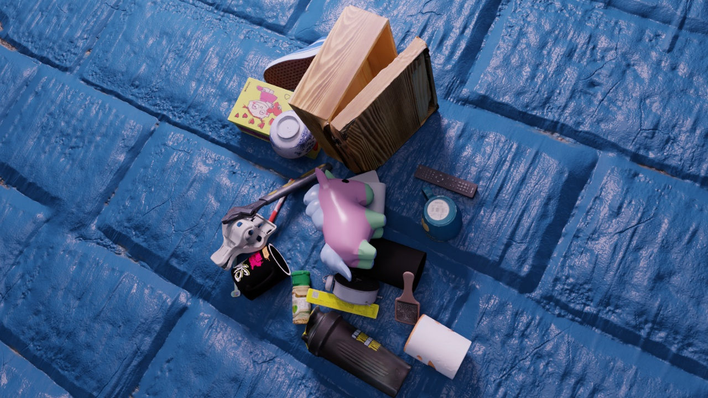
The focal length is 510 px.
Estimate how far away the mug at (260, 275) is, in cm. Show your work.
Opposite edges: (231, 294), (284, 260)
True size ≈ 13.5 cm
Apparent size = sqrt((284 - 231)^2 + (294 - 260)^2) = 63 px
Distance = focal length * true size / apparent size = 510 * 13.5 / 63 = 109.3 cm
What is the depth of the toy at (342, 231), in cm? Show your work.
Opposite edges: (348, 178), (349, 281)
True size ≈ 20.0 cm
Apparent size = sqrt((349 - 348)^2 + (281 - 178)^2) = 103 px
Distance = focal length * true size / apparent size = 510 * 20.0 / 103 = 99.0 cm
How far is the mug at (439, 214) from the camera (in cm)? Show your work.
Opposite edges: (424, 186), (453, 238)
True size ≈ 12.0 cm
Apparent size = sqrt((453 - 424)^2 + (238 - 186)^2) = 60 px
Distance = focal length * true size / apparent size = 510 * 12.0 / 60 = 102.0 cm
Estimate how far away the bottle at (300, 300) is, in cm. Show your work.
Opposite edges: (300, 270), (302, 324)
True size ≈ 11.6 cm
Apparent size = sqrt((302 - 300)^2 + (324 - 270)^2) = 54 px
Distance = focal length * true size / apparent size = 510 * 11.6 / 54 = 109.6 cm
